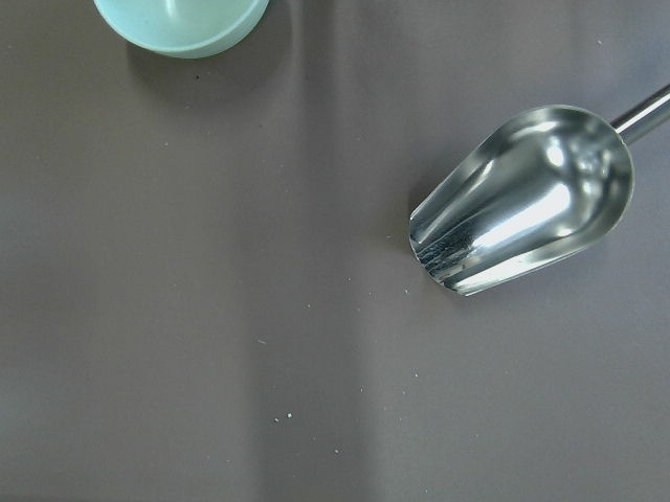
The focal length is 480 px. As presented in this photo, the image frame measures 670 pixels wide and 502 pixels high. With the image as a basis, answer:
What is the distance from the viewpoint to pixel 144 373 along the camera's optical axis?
0.388 metres

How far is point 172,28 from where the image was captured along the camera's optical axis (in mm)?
375

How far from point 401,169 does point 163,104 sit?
0.646ft

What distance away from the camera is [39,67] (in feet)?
1.319

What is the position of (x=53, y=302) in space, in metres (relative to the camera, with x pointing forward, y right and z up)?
(0.399, -0.233, -0.044)

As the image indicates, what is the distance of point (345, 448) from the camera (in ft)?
1.204

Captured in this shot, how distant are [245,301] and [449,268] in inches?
6.20

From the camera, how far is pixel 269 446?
14.76 inches

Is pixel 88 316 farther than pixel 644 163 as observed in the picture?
Yes

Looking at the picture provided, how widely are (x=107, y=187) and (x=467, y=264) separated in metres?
0.290

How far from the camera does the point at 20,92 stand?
0.404m

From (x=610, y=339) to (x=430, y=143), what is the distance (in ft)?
0.623

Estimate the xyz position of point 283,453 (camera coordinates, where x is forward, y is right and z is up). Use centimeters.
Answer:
(37.3, -4.1, -15.8)

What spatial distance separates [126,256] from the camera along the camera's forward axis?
391mm

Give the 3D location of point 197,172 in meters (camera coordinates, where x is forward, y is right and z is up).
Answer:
(0.383, -0.110, 0.061)

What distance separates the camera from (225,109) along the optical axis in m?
0.380

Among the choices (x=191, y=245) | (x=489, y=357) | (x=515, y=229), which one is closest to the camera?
(x=515, y=229)

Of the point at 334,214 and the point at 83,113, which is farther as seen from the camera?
the point at 83,113

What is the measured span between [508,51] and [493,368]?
0.232m

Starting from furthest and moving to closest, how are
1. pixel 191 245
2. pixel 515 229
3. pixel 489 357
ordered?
1. pixel 191 245
2. pixel 489 357
3. pixel 515 229

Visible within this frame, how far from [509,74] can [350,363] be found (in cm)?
24.3

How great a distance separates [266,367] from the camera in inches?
14.77

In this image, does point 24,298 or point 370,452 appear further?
point 24,298
